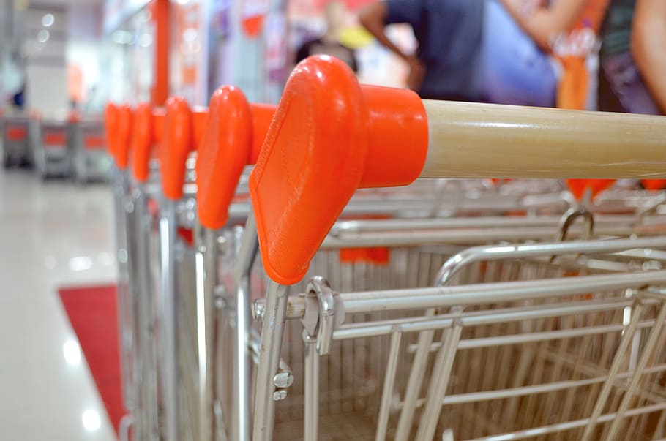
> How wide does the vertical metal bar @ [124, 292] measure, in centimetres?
around 1.9 cm
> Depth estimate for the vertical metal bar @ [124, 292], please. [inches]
around 59.1 in
